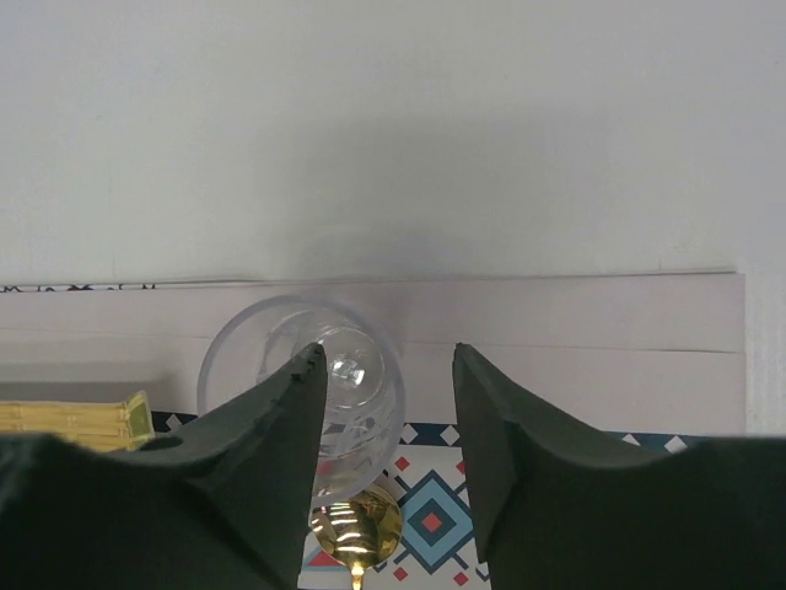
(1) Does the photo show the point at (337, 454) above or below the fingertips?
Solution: Below
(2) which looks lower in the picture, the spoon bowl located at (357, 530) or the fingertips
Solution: The spoon bowl located at (357, 530)
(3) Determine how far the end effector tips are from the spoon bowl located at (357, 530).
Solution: About 9 cm
